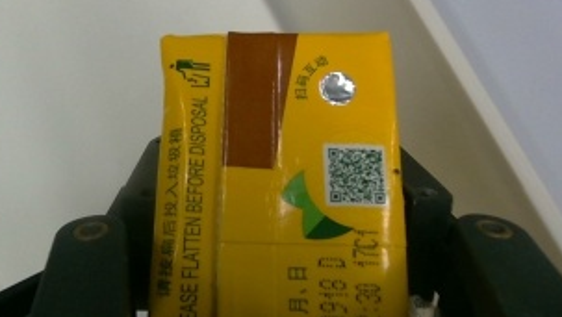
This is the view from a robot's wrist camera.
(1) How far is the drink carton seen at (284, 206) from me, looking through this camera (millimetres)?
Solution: 71 mm
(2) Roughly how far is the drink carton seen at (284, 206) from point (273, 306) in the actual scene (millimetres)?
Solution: 17 mm
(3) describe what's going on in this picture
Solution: a yellow carton with printed text and a qr code is sitting between the dark jaws of a gripper. behind it is a plain, pale surface with a raised edge or wall on the right.
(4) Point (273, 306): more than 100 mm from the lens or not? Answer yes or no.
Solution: No
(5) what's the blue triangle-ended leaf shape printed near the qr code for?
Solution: the leaf shape near the qr code is actually green, and it looks like just part of the package design.
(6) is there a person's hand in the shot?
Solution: no, there's no hand in view, just dark gripper parts around the package.
